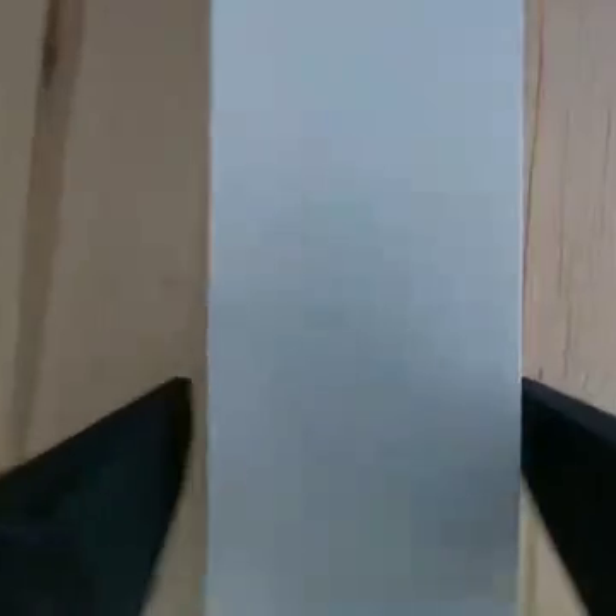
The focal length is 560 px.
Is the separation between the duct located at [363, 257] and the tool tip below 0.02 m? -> No.
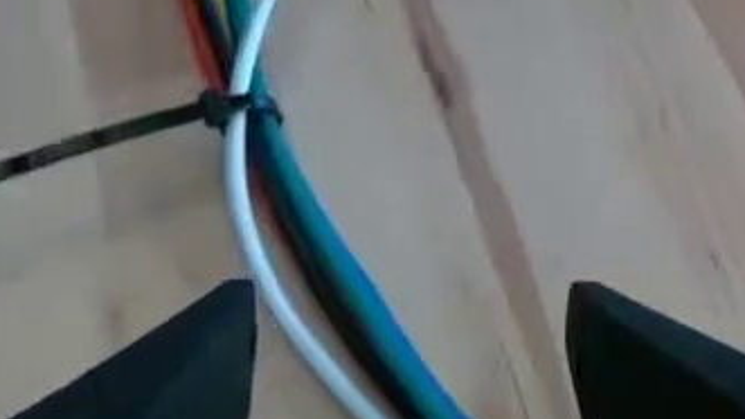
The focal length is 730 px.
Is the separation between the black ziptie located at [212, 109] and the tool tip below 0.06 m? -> No.
